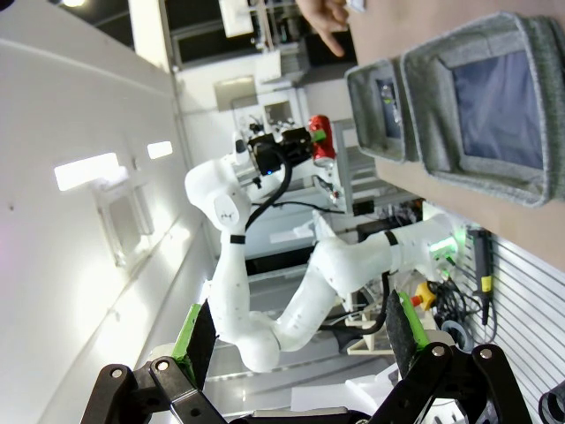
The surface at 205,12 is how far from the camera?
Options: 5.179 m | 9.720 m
5.179 m
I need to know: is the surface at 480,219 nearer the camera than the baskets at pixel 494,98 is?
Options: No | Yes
No
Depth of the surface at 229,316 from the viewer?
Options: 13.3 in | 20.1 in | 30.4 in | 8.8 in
30.4 in
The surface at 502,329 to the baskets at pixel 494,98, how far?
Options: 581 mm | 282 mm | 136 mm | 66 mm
581 mm
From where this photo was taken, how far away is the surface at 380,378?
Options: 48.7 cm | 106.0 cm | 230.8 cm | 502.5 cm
106.0 cm
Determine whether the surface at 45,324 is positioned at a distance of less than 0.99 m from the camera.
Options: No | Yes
No
